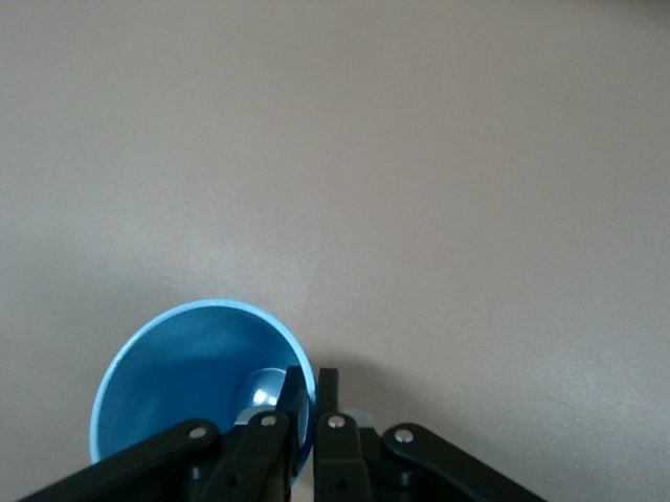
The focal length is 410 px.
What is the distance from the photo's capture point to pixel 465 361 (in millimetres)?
244

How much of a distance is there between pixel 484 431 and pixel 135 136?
0.312 metres

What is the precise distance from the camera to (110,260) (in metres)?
0.281

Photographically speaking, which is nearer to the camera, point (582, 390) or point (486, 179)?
point (582, 390)

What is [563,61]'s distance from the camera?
282mm

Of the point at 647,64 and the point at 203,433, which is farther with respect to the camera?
the point at 647,64

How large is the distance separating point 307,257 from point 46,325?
7.29 inches

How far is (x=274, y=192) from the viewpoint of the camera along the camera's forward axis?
11.05 inches

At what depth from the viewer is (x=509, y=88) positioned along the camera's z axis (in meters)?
0.282

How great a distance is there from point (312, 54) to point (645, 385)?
12.11 inches

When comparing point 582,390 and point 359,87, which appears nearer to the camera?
point 582,390

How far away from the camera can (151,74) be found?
1.029ft

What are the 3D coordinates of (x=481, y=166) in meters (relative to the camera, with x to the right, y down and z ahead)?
(0.096, -0.059, 0.271)

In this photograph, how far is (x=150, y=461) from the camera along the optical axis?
9.8cm

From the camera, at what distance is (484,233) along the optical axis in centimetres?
26.0

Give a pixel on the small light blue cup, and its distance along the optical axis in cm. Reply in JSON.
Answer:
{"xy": [188, 382], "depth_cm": 17.7}

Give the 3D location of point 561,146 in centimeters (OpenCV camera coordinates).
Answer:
(14.9, -7.3, 26.9)

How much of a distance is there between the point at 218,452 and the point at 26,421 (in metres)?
0.233
